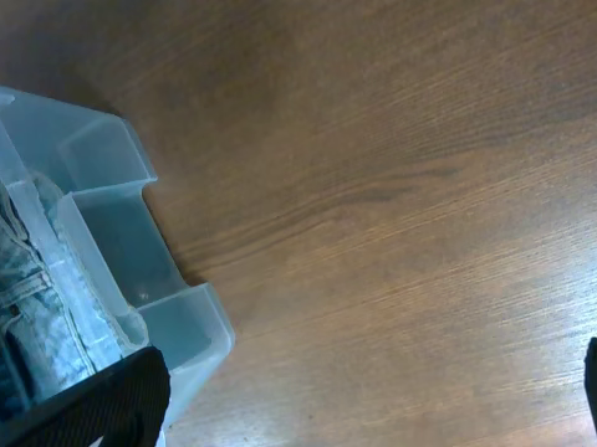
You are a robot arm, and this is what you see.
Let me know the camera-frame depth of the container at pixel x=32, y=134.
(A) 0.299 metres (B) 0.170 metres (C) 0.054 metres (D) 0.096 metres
A
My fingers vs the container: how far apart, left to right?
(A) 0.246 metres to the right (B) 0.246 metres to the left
B
